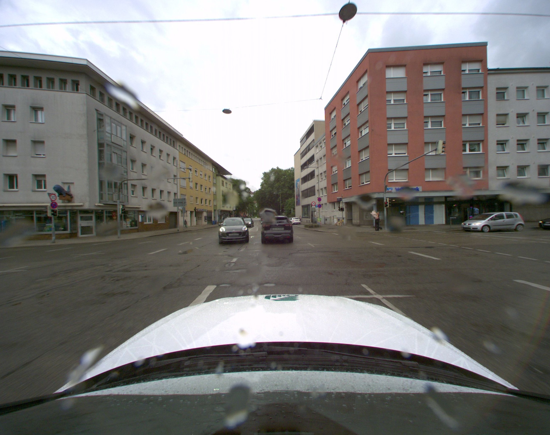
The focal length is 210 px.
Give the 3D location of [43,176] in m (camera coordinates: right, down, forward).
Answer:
(-21.22, -3.49, 18.52)

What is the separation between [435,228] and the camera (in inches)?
766

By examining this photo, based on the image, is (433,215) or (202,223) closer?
(433,215)

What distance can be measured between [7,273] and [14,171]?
19441 mm

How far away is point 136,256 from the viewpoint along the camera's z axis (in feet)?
28.6

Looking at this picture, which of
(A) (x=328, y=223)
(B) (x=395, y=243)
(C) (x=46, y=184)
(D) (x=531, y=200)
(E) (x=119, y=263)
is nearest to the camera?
(E) (x=119, y=263)

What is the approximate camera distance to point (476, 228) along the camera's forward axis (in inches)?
632

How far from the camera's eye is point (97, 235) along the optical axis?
20007 mm

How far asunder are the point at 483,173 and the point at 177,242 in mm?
30171

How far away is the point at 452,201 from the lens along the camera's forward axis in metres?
22.1

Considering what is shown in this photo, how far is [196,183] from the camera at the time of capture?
1695 inches

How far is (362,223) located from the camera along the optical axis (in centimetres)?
2540

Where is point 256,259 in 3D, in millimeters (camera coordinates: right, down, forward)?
(-786, 1504, 7320)

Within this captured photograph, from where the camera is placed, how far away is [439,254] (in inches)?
294

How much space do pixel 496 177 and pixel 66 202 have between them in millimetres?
42544

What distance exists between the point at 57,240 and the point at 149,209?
1007cm

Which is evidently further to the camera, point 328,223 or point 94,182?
point 328,223

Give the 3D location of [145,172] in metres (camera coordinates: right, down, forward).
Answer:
(-17.50, -5.63, 26.95)

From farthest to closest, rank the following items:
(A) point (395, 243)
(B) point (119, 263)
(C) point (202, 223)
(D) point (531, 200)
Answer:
(C) point (202, 223) → (D) point (531, 200) → (A) point (395, 243) → (B) point (119, 263)

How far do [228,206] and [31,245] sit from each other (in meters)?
47.2

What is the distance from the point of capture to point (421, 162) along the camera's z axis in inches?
860

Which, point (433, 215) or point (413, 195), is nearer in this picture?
point (413, 195)

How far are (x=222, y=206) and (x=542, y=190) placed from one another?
5516 cm
